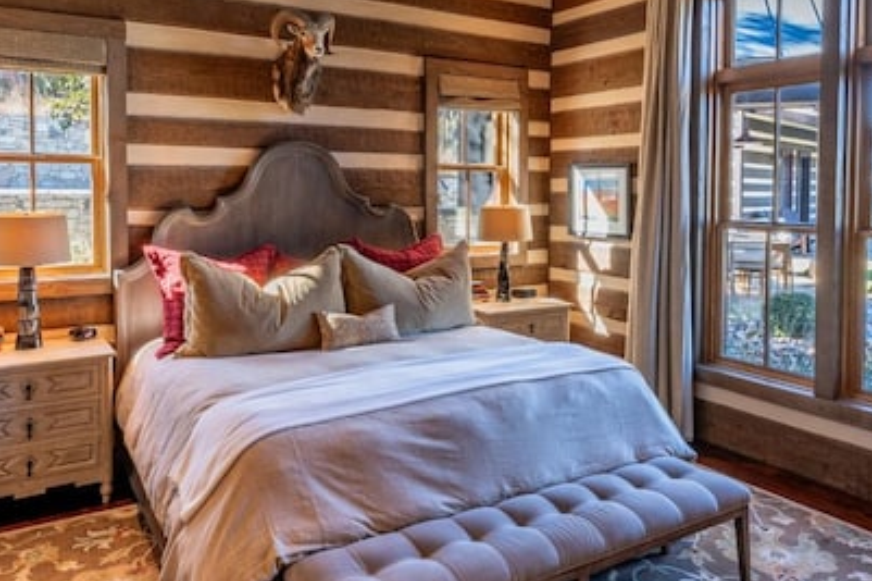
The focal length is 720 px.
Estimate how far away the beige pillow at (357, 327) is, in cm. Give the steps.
Edge pixels: (319, 332), (396, 322)
Physical size ≈ 37.5 cm
Apparent size = √((396 − 319)² + (332 − 322)²) = 78 px
Depth = focal length × physical size / apparent size = 720 × 37.5 / 78 = 346.2 cm
